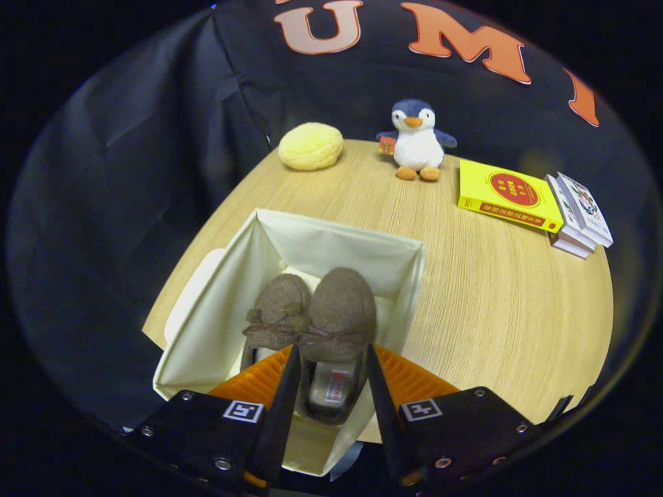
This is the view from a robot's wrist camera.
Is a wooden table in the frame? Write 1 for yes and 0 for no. 1
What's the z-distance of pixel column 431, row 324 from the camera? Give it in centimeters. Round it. 31
